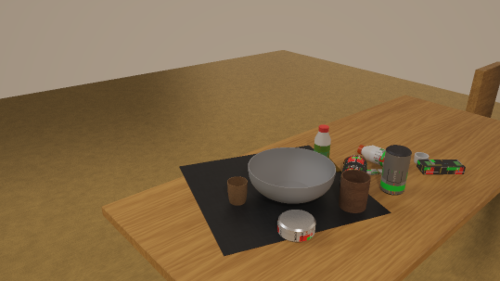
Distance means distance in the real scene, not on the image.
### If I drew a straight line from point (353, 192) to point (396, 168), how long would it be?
15 cm

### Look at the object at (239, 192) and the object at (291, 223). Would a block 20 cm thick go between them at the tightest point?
No

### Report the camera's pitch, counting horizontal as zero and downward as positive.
24 degrees

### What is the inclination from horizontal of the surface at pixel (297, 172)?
37 degrees

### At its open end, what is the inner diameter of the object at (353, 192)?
7 cm

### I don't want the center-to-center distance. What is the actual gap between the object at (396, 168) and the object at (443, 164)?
11 cm

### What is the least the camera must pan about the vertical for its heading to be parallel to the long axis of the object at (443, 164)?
89 degrees

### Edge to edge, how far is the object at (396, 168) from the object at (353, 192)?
8 cm

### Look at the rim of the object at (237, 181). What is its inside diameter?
5 cm

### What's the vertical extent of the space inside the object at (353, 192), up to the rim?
8 cm

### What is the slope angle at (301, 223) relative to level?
1 degree

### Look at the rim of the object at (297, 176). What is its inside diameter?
22 cm

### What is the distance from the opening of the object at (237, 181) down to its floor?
6 cm

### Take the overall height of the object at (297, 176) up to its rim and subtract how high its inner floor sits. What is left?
8 cm

